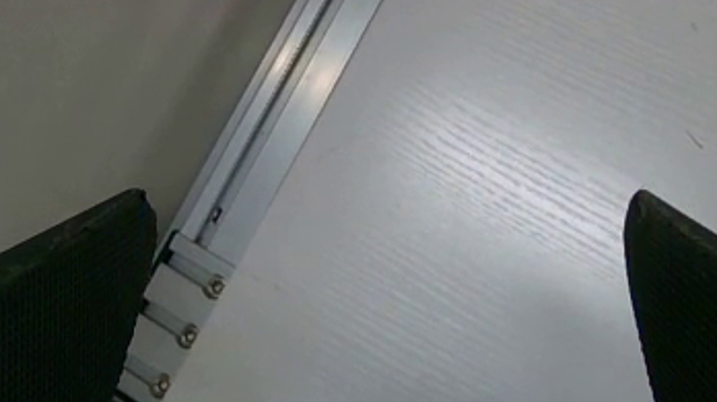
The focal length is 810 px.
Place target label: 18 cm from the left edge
What direction, left or right, puts the gripper in line with the spot at (355, 1)?
=> left
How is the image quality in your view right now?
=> The picture is a bit soft and grainy, with a bright patch of glare on the pale surface.
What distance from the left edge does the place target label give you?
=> The label gives 18 cm.
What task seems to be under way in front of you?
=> Unclear; nothing is being gripped.
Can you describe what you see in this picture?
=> Between two dark gripper fingers I see a pale, wood-grained surface edged by a silver metal strip, with a few metal pieces and bolts at the lower left and a plain greyish area beyond.
